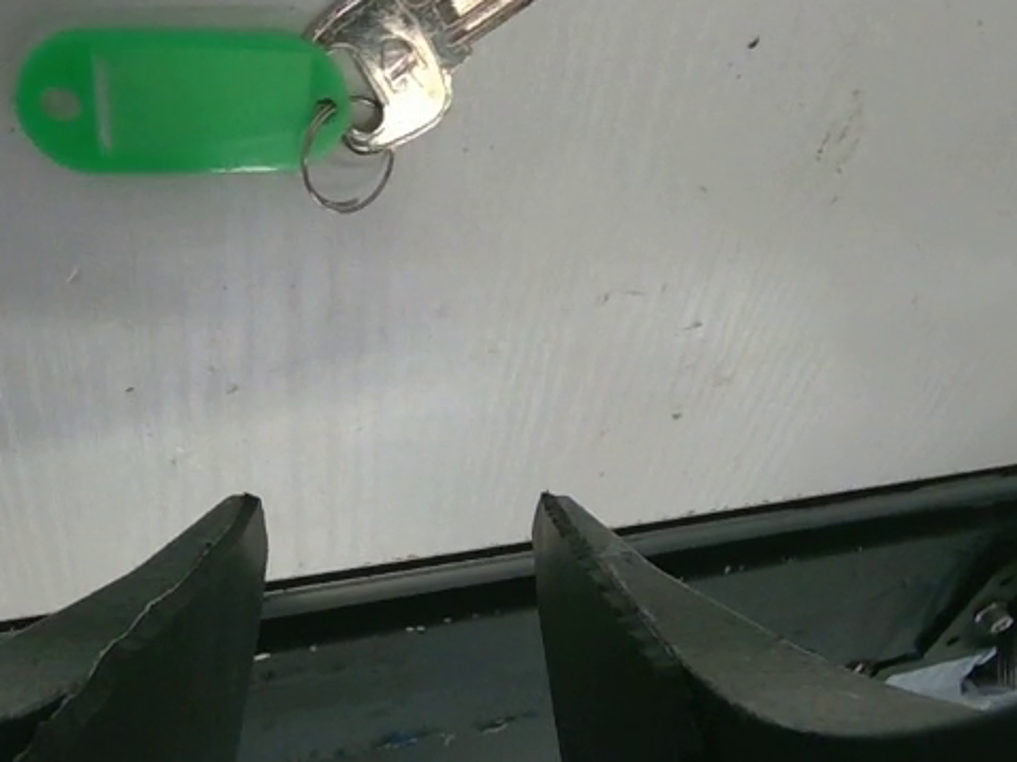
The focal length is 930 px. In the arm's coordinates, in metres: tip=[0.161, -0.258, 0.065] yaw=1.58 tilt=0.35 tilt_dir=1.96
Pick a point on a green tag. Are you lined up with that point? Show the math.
Green tag: at (141, 101)
Going straight down, the gripper lands at: (334, 346)
Gap right in the image ~ -0.026 m
Gap up in the image ~ 0.056 m
Image right, in the arm's axes = (cos(yaw), sin(yaw)) = (cos(1.58), sin(1.58)) = (-0.009, 1.000)
Image up, in the arm's axes = (-sin(yaw), cos(yaw)) = (-1.000, -0.009)
Move = gap right * image right + gap up * image up = -0.026 * (-0.009, 1.000) + 0.056 * (-1.000, -0.009) = (-0.056, -0.027) m
New position = tip + move = (0.161, -0.258) + (-0.056, -0.027) = (0.105, -0.285) m
Distance to move = sqrt((-0.056)**2 + (-0.027)**2) = 0.062 m
Lined up (within 0.02 m)? 0.062 >= 0.02, so no
